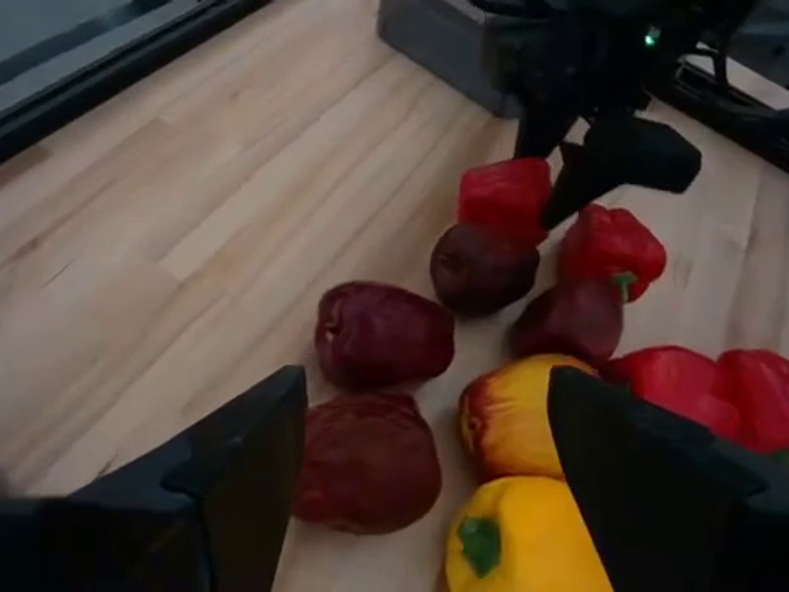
finger alignment to the yellow pepper @ (x=518, y=540): right 5.3 cm, down 13.8 cm
shift to point the gripper at the bright red pepper @ (x=503, y=191): right 6.9 cm, up 0.2 cm
the yellow pepper @ (x=518, y=540) depth (from camera): 25.3 cm
